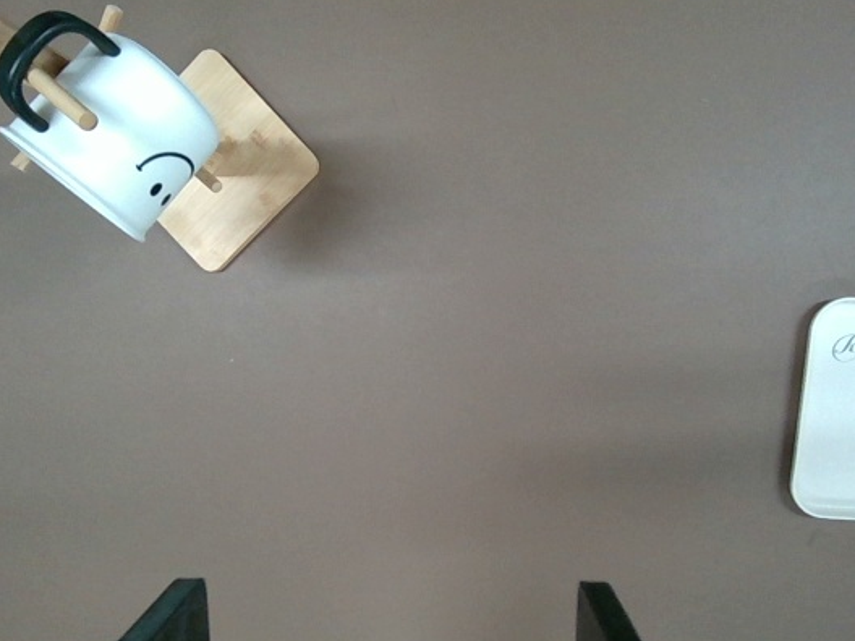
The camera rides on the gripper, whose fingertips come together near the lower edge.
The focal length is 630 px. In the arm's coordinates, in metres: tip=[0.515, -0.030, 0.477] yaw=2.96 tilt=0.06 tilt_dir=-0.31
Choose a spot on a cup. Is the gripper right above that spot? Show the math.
Cup: at (120, 138)
Going straight down, the gripper lands at: (452, 399)
Offset right in the picture ≈ -0.171 m
Offset up in the picture ≈ 0.182 m
Picture right, in the arm's axes = (cos(yaw), sin(yaw)) = (cos(2.96), sin(2.96)) = (-0.984, 0.181)
Picture up, in the arm's axes = (-sin(yaw), cos(yaw)) = (-0.181, -0.984)
Move = offset right × picture right + offset up × picture up = -0.171 × (-0.984, 0.181) + 0.182 × (-0.181, -0.984) = (0.135, -0.210) m
Target = tip + move = (0.515, -0.030) + (0.135, -0.210) = (0.650, -0.240) m
Distance to move = √(0.135² + (-0.210)²) = 0.250 m
Lined up (within 0.02 m)? 0.250 ≥ 0.02, so no
